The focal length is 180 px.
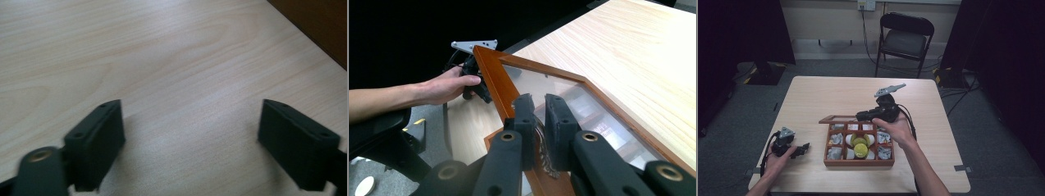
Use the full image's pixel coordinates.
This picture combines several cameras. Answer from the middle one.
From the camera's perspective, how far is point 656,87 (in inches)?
12.17

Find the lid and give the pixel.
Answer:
(562, 87)

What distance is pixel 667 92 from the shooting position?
11.75 inches

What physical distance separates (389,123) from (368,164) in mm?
1642

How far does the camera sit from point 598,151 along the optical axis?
6.4cm

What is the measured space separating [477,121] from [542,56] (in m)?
0.236

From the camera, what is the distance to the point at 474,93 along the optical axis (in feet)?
1.452

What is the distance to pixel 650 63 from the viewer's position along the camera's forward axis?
0.344 meters

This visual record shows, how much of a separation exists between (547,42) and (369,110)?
0.453 meters

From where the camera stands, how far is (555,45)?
48.4cm

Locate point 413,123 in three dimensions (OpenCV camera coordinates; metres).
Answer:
(-1.012, 0.244, 1.656)

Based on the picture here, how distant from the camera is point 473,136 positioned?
38.3cm

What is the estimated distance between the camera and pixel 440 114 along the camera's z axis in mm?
1604

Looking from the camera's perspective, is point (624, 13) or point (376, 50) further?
point (376, 50)

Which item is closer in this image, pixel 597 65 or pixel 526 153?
pixel 526 153

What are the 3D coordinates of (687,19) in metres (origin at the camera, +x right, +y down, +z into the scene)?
(0.353, -0.168, 0.378)

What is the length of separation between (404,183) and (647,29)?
1.620 metres

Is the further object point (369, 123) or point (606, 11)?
point (606, 11)
